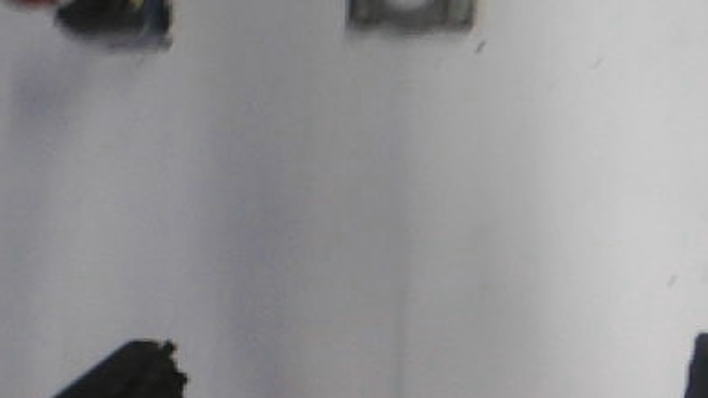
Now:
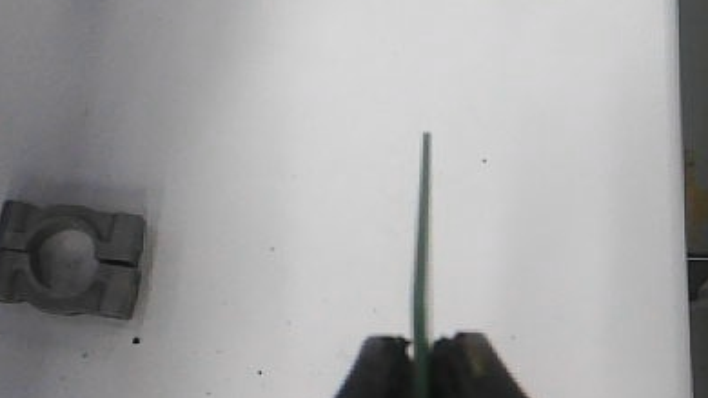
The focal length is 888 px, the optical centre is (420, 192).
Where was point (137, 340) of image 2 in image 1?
[482, 45]
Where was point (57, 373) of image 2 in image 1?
[417, 81]
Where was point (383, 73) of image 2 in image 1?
out of view
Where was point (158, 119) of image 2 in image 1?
out of view
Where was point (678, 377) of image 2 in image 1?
out of view
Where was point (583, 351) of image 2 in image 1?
out of view
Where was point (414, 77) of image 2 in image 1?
out of view
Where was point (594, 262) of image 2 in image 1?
out of view
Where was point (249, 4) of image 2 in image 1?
out of view
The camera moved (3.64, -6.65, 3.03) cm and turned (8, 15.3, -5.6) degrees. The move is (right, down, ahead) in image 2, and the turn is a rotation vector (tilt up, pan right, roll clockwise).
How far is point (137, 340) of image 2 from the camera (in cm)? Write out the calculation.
In image 1: (482, 45)
Lens distortion: small
Corrected for the turn = (482, 45) rotated by (-8, -15.3, 5.6) degrees = (251, 165)
Disparity in y = 165 - 340 = -175 px
Pixels from centre = 165 - 192 = -27 px
Depth = (focal length * move down - pixels from centre * move ahead) / disparity = (888 * (-6.65) - (-27) * 3.03) / (-175) = (-5905.2 - (-81.81)) / (-175) = -5823.39 / (-175) = 33.3 cm
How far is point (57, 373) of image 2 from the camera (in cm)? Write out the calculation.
In image 1: (417, 81)
Lens distortion: small
Corrected for the turn = (417, 81) rotated by (-8, -15.3, 5.6) degrees = (180, 193)
Disparity in y = 193 - 373 = -180 px
Pixels from centre = 193 - 192 = 1 px
Depth = (focal length * move down - pixels from centre * move ahead) / disparity = (888 * (-6.65) - 1 * 3.03) / (-180) = (-5905.2 - 3.03) / (-180) = -5908.23 / (-180) = 32.8 cm
